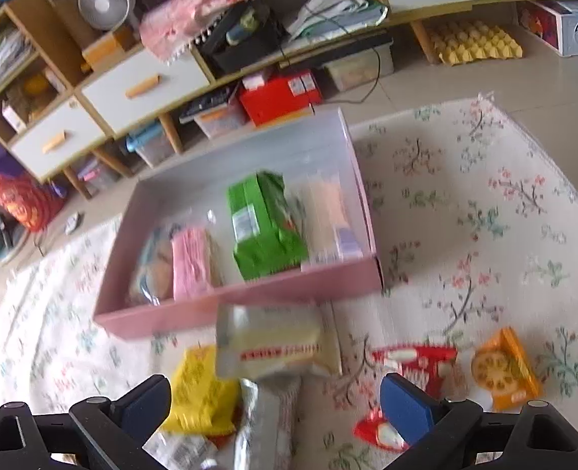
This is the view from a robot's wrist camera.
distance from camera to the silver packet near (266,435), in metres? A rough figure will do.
0.20
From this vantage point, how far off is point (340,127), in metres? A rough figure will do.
0.38
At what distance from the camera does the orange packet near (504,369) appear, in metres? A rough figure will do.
0.19
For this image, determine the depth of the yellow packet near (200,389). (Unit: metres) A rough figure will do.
0.23
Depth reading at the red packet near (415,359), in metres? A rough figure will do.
0.19
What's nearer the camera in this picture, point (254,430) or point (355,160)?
point (254,430)
